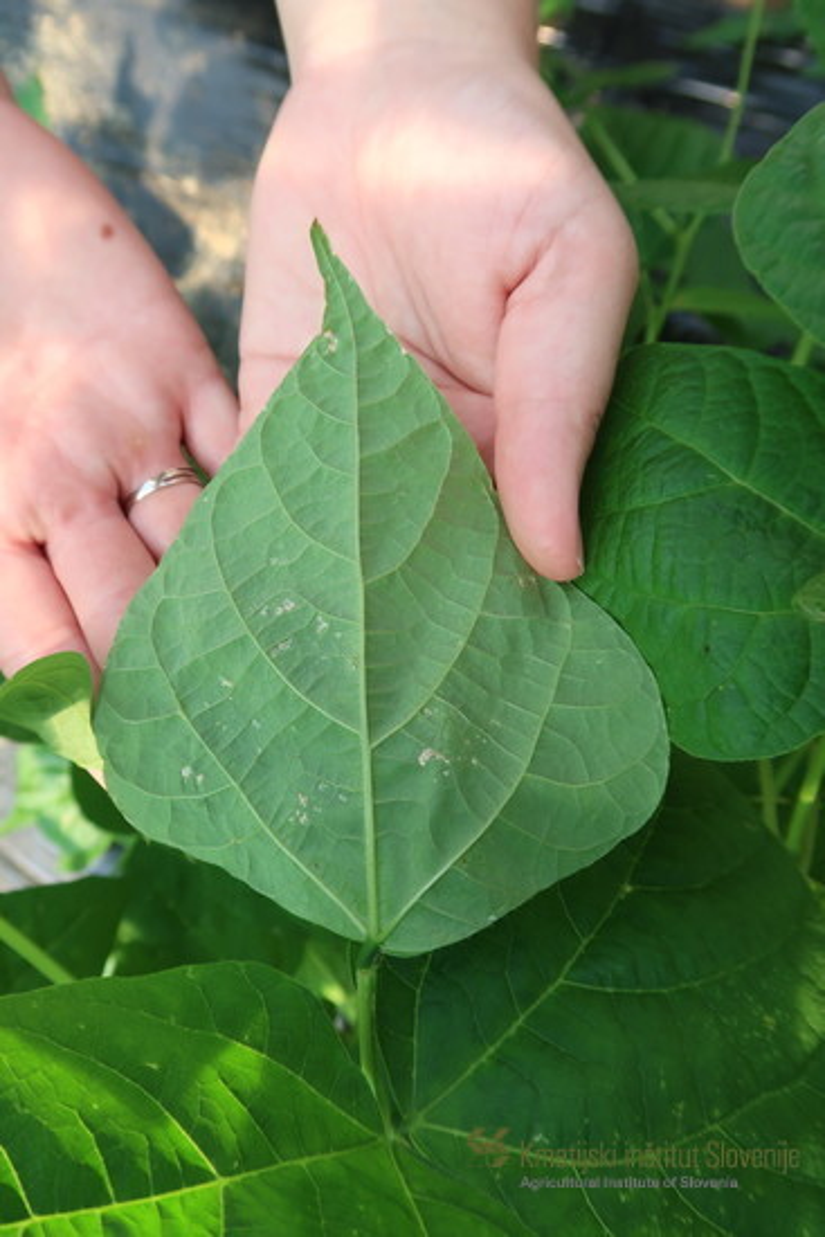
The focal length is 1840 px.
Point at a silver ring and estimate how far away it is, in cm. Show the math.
Location: (162, 484)
Opposite edges: (124, 500), (196, 471)
Apparent span = sqrt((196 - 124)**2 + (500 - 471)**2) = 78 px
Physical span ~ 1.9 cm
Distance = focal length * physical span / apparent span = 1840 * 1.9 / 78 = 44.8 cm
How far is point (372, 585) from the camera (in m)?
0.334
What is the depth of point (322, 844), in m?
0.336
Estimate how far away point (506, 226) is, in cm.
39.4
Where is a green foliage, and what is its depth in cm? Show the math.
Location: (374, 671)
Opposite edges: (320, 246), (482, 921)
Apparent span = sqrt((482 - 320)**2 + (921 - 246)**2) = 694 px
Physical span ~ 12.7 cm
Distance = focal length * physical span / apparent span = 1840 * 12.7 / 694 = 33.7 cm
